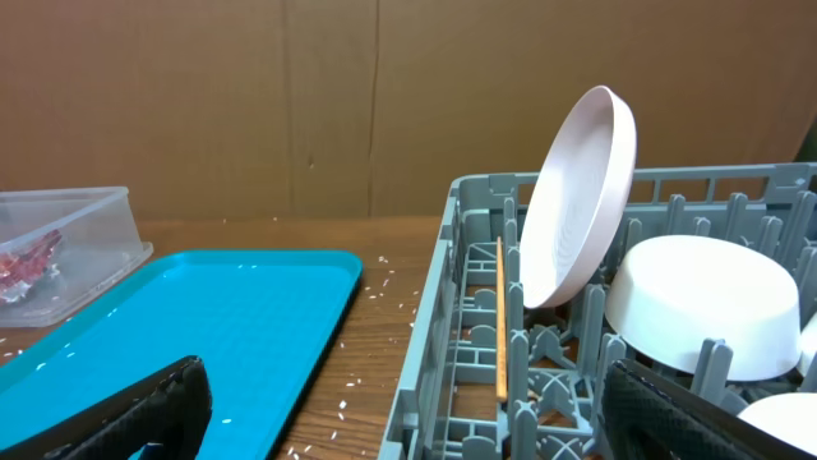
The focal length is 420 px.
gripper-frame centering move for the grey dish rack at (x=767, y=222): Right by 12.0 inches; down by 2.7 inches
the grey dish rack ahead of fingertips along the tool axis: 9.7 inches
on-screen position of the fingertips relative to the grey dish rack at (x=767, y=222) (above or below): Below
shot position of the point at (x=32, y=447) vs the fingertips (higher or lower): Lower
